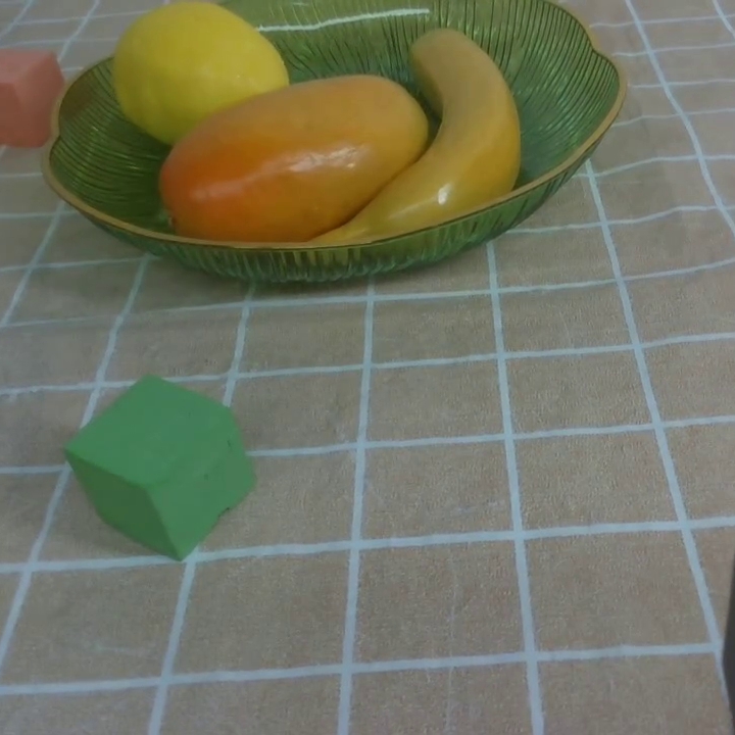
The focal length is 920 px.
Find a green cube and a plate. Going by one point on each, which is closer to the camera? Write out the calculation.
Green cube: pixel (157, 464), depth ≈ 25.5 cm
Plate: pixel (576, 70), depth ≈ 42.3 cm
Depths: 25.5 < 42.3
Answer: green cube
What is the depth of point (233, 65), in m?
0.40
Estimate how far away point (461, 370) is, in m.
0.32
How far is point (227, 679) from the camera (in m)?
0.24
